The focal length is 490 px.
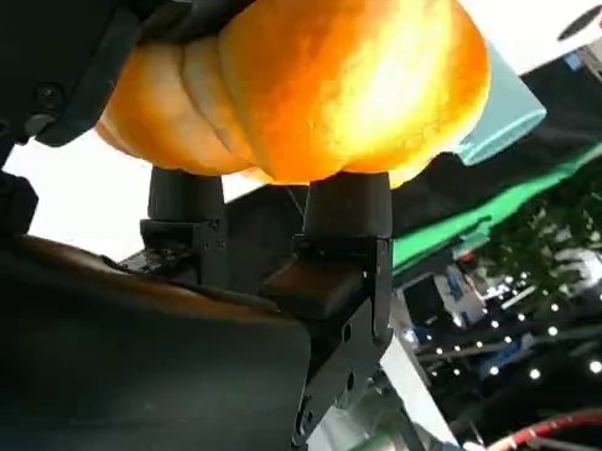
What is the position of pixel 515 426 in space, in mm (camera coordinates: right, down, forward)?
(2272, 2132, 5121)

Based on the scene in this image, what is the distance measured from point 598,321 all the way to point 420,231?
4773 millimetres

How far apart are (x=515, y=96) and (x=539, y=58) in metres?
0.269

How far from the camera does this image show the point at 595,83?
3.119 feet

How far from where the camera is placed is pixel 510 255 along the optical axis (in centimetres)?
396.5

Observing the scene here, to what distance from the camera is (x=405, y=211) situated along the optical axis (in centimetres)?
79.7

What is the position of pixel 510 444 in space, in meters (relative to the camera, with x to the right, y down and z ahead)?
(2.210, 2.305, 5.105)

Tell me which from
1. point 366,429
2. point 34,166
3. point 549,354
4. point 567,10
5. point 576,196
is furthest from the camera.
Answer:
point 549,354

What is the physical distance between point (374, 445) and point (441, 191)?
2.545ft

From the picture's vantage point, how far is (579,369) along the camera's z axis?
4.738m

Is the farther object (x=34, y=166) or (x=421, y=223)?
(x=421, y=223)

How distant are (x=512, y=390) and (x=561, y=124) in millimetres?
5001

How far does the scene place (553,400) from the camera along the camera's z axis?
4893 millimetres

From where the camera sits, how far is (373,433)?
133.2 cm

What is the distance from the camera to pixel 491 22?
1.352 feet

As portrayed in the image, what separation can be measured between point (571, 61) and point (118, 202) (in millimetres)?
957

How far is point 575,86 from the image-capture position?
933 millimetres

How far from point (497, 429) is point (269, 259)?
18.046ft

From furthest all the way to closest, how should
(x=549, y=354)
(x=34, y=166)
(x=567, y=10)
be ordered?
(x=549, y=354), (x=567, y=10), (x=34, y=166)

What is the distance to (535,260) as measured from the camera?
385.6 cm

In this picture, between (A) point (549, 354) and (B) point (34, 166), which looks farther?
(A) point (549, 354)

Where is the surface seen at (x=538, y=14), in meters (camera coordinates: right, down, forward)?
(0.228, -0.204, 0.448)
